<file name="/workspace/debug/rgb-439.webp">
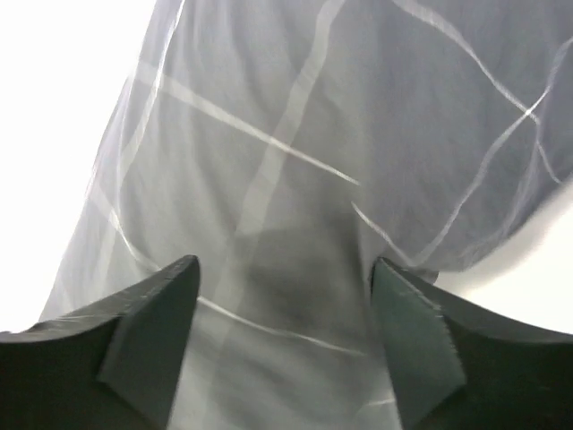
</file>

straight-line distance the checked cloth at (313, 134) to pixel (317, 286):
7.0 cm.
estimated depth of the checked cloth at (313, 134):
15.9 cm.
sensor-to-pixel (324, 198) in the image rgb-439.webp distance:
15.9 cm.
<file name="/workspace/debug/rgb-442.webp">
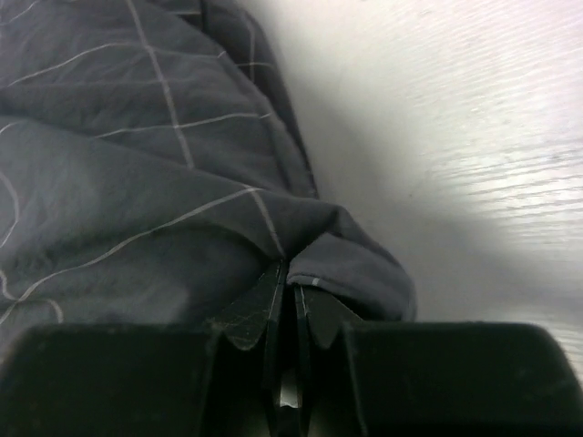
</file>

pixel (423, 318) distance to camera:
21.6 cm.
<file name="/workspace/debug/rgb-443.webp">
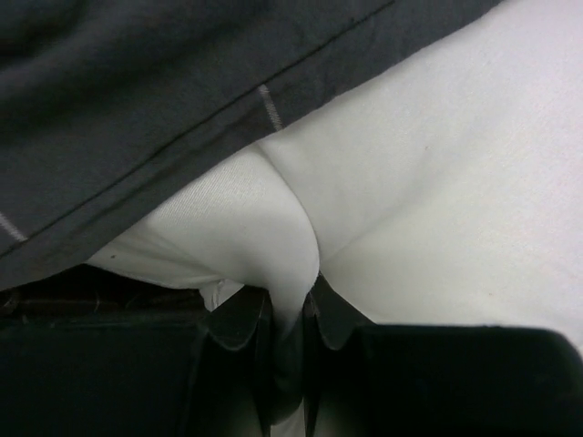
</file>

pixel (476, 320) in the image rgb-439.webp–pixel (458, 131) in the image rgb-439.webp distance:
10.2 cm.
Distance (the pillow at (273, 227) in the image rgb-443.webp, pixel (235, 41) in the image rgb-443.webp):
5.9 cm.
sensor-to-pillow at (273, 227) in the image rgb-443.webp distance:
11.6 cm.
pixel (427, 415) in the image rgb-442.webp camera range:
3.2 cm.
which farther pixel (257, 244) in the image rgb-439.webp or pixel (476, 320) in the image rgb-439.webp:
Pixel (257, 244) in the image rgb-439.webp.
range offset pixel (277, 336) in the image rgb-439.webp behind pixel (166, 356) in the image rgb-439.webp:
6.0 cm.
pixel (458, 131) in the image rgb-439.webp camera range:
15.2 cm.
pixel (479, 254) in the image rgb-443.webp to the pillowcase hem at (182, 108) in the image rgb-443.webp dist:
14.5 cm.
